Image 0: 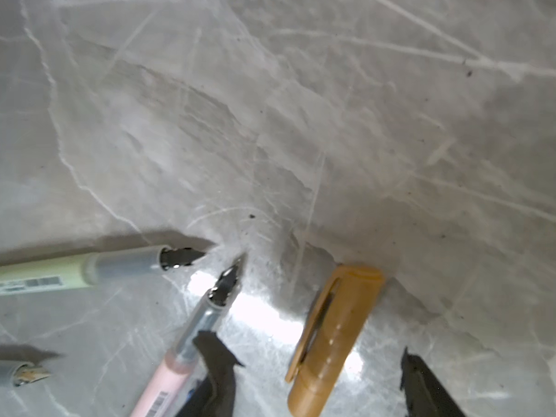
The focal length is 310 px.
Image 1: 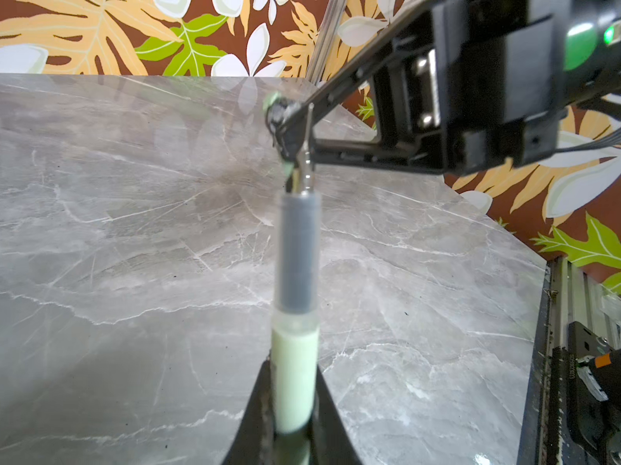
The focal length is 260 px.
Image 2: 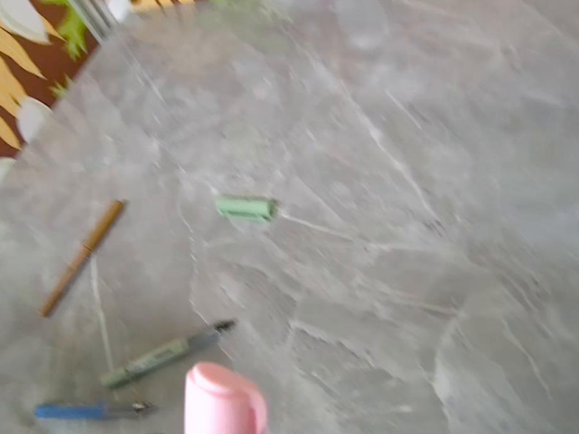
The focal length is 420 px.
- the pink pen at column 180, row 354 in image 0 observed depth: 12 centimetres
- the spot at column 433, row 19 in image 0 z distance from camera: 9 centimetres
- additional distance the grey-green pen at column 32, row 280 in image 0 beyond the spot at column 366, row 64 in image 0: 4 centimetres
